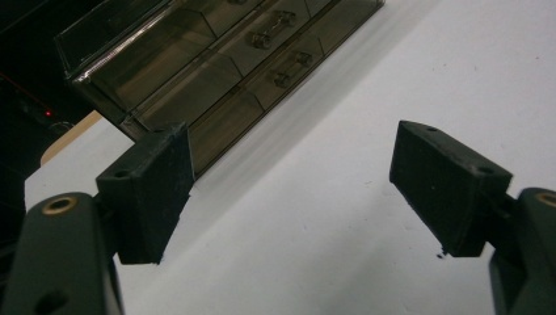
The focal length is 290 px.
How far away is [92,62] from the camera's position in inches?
5.70

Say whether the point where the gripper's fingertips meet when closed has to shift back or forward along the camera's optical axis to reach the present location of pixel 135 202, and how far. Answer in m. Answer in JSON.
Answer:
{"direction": "back", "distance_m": 0.036}

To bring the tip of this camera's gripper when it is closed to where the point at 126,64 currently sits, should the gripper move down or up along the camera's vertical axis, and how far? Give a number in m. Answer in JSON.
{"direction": "up", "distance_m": 0.046}

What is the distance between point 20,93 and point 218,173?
1640 mm

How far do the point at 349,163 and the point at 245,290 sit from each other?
9.2 cm

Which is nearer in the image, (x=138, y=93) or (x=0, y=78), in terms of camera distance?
(x=138, y=93)

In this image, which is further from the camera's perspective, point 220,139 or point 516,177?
point 220,139

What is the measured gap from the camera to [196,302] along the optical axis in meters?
0.156

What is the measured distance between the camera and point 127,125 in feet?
0.550

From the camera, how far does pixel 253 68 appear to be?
20.3 centimetres

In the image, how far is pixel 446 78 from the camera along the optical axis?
0.181 m

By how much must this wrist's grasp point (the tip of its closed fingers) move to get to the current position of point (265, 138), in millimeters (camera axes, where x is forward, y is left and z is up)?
(105, 14, 10)

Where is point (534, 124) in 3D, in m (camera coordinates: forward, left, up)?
(0.143, -0.130, 0.017)

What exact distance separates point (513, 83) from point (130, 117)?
22.2 cm

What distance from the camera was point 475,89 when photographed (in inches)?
6.60

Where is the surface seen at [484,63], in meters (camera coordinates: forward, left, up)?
(0.176, -0.129, 0.059)

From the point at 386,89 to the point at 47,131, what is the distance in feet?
5.403

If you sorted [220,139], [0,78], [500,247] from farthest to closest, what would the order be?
[0,78] → [220,139] → [500,247]

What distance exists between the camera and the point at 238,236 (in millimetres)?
171

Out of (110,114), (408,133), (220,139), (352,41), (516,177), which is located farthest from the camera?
(352,41)

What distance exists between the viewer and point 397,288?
12.4cm

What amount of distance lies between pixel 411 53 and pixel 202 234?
194 millimetres

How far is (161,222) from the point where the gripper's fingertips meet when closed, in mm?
52

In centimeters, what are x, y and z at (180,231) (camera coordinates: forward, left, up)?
(19.0, 6.6, -4.9)

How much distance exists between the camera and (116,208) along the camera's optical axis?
2.84 inches

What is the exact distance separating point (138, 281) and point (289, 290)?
0.102 meters

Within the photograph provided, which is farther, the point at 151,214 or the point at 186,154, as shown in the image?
the point at 186,154
